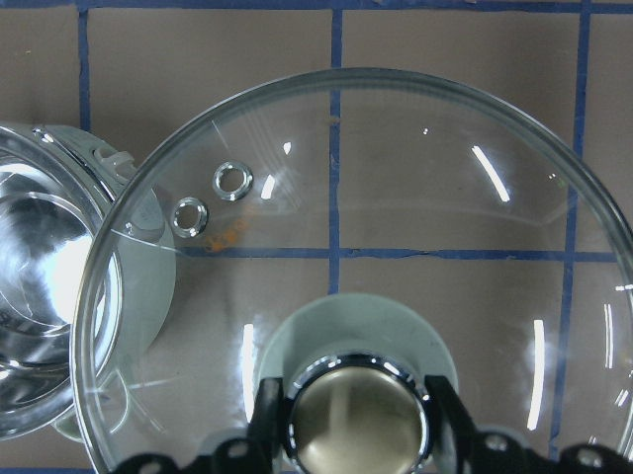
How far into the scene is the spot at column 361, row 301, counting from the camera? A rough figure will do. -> Close to 16 centimeters.
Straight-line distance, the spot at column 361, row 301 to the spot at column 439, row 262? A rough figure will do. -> Looks like 31 centimeters.
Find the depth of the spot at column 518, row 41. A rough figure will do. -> About 43 centimeters from the camera.
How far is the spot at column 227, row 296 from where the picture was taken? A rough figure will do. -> 45 centimeters or so.
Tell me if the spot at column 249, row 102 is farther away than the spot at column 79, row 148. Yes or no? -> No.
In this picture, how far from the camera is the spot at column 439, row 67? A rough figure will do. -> 43 centimeters.
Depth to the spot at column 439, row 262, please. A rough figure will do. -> About 45 centimeters.
